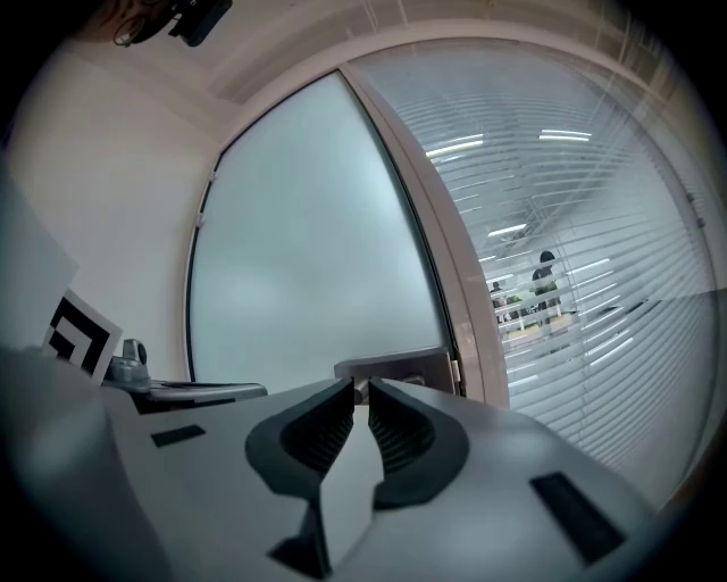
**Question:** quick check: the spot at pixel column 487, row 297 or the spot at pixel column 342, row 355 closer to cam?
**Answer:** the spot at pixel column 487, row 297

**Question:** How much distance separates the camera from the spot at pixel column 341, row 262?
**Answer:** 30.6 centimeters

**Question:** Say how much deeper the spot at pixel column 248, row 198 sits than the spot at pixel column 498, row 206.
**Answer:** 26.3 centimeters

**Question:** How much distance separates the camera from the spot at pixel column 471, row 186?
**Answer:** 22.5 centimeters

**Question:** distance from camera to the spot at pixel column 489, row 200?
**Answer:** 21.5 centimeters

